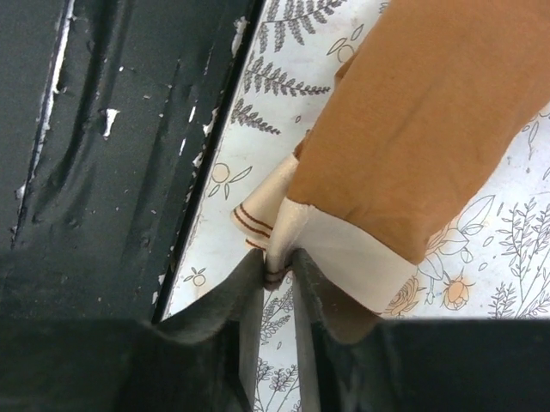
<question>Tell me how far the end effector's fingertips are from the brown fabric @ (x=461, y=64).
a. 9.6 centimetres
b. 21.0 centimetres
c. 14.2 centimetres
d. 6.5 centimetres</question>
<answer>a. 9.6 centimetres</answer>
